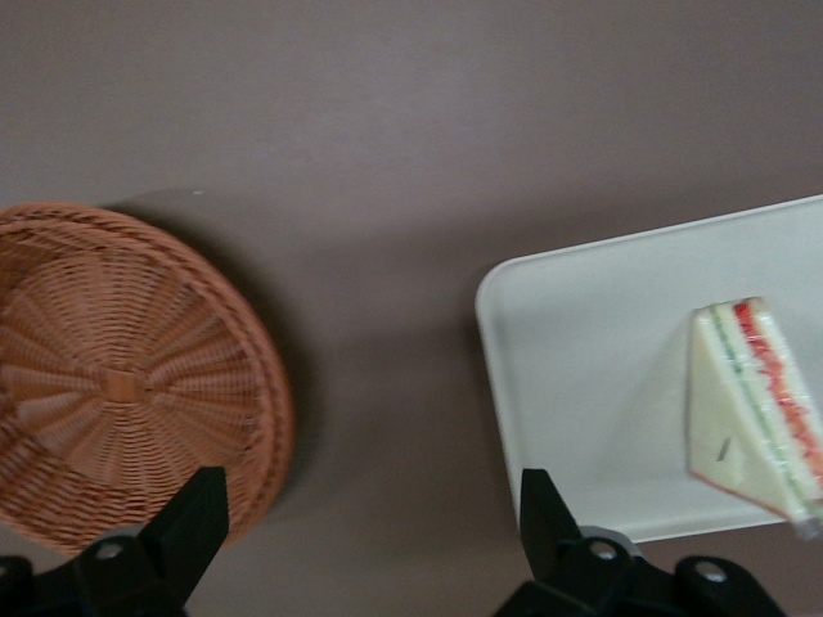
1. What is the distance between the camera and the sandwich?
~333 mm
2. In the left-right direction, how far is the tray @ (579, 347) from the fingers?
140 mm right
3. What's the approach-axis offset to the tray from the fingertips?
~222 mm
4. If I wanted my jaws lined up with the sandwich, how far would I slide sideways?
240 mm right
